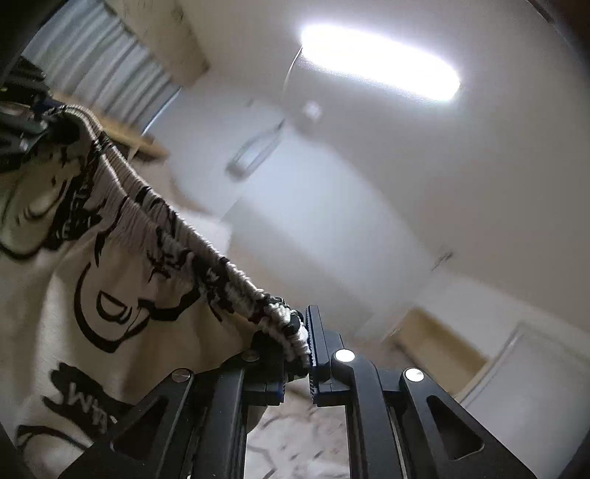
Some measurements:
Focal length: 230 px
Could you estimate how far the spot at pixel (273, 392) is from the camera?
Answer: The camera is 0.061 metres from the spot at pixel (273, 392).
Could you estimate how far the spot at pixel (205, 111) is from the camera?
Answer: The camera is 1.147 metres from the spot at pixel (205, 111).
Could you estimate how far the spot at pixel (477, 209) is from the camera?
Answer: The camera is 0.682 metres from the spot at pixel (477, 209).
